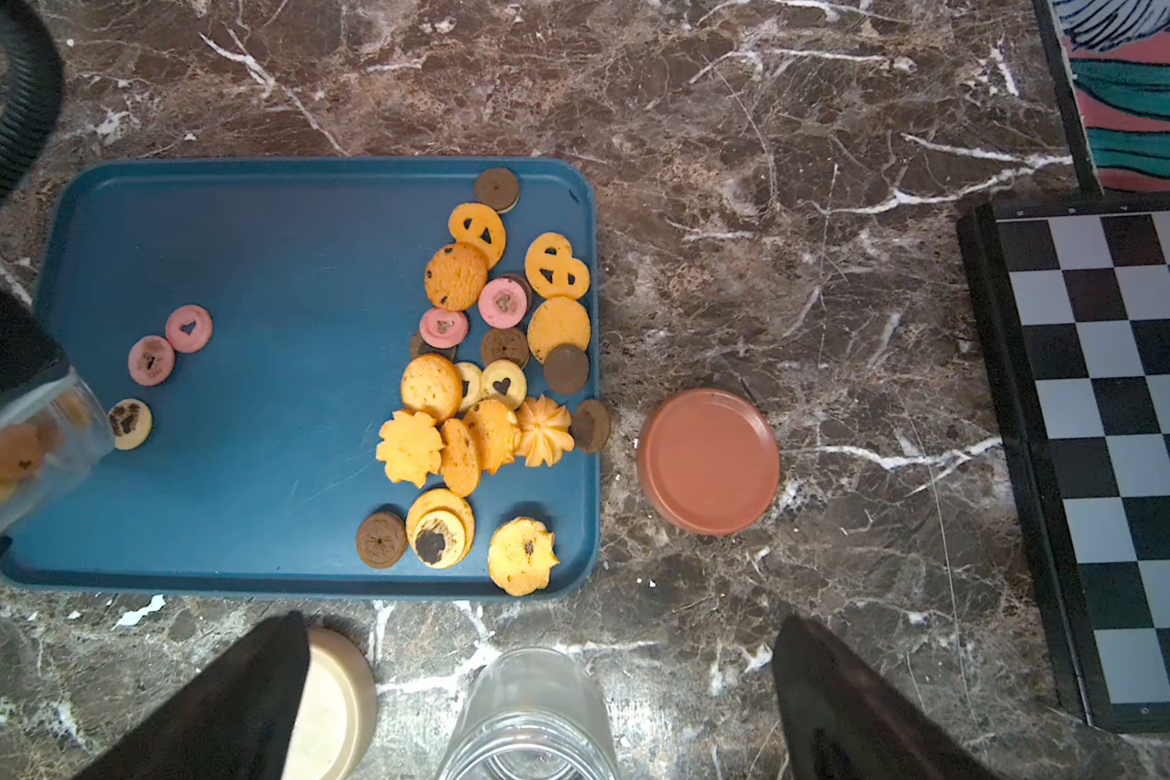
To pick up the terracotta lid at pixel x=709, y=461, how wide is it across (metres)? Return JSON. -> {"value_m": 0.085}
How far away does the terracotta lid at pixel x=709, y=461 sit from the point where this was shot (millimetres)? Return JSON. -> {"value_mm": 294}
